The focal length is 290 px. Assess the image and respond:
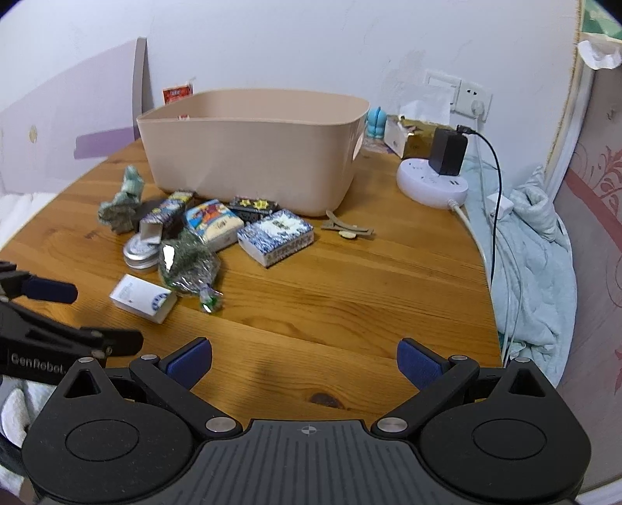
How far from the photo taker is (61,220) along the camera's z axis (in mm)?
341

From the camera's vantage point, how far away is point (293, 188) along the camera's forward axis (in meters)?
0.303

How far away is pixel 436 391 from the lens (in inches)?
2.74

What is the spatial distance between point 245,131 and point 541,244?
567 millimetres

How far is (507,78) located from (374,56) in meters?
0.332

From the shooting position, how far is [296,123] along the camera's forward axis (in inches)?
9.64

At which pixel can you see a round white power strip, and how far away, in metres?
(432, 182), 0.364 metres

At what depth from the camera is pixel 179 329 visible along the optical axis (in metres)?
0.220

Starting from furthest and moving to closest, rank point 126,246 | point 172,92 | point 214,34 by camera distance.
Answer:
point 214,34 > point 172,92 > point 126,246

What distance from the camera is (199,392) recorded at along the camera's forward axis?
18.3 cm

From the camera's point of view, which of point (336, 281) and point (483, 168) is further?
point (483, 168)

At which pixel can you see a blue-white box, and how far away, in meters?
[276, 237], 0.273 meters

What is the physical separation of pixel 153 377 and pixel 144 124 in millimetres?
343

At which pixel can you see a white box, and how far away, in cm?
(142,297), 22.3 cm

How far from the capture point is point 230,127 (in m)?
0.260

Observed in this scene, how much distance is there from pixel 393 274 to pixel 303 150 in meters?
0.149

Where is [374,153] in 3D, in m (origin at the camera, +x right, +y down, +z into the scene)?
(0.126, -0.225, 0.501)

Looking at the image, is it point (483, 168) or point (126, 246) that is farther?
point (483, 168)

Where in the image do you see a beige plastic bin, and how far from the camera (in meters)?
(253, 155), 0.281 meters

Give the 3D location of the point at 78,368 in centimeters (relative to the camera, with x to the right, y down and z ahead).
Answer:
(-7.2, 3.0, 6.7)

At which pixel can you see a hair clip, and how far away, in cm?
[347,229], 31.3 cm

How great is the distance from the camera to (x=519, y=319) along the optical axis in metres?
0.386
